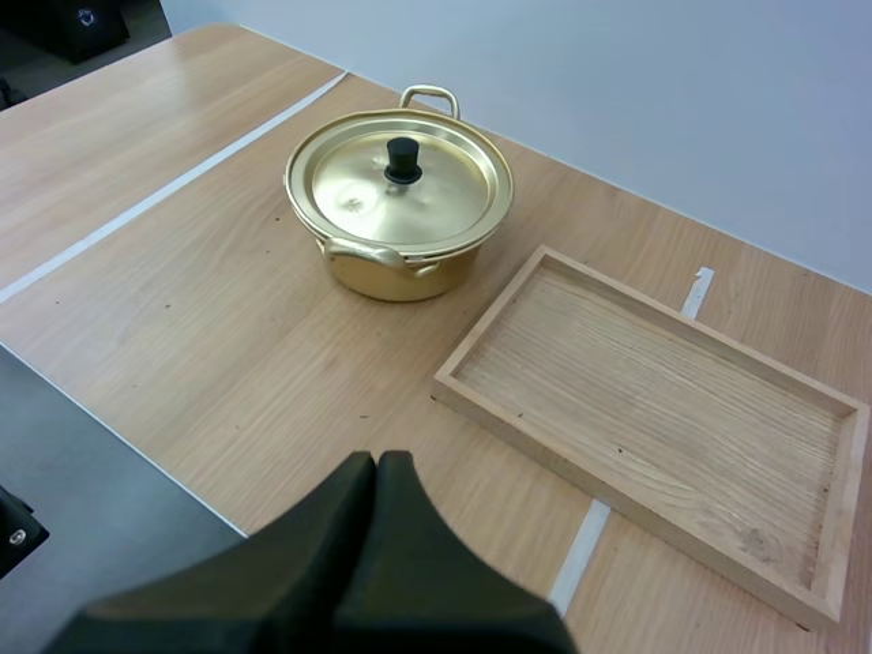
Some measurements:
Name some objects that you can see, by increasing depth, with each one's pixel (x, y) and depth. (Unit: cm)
wooden tray: [743, 462]; 34.7 cm
gold metal pot: [401, 203]; 37.7 cm

